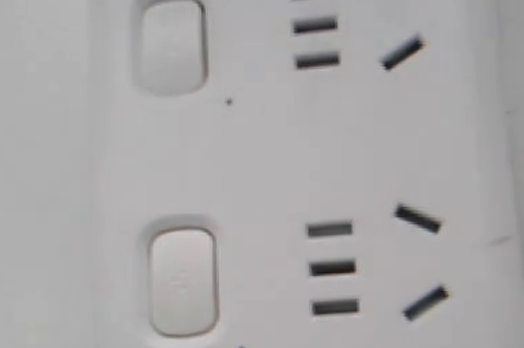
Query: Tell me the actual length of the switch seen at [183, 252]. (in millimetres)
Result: 17 millimetres
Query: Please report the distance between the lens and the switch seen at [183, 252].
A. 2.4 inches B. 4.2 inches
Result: B
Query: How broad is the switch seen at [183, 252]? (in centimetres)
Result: 1.0 centimetres
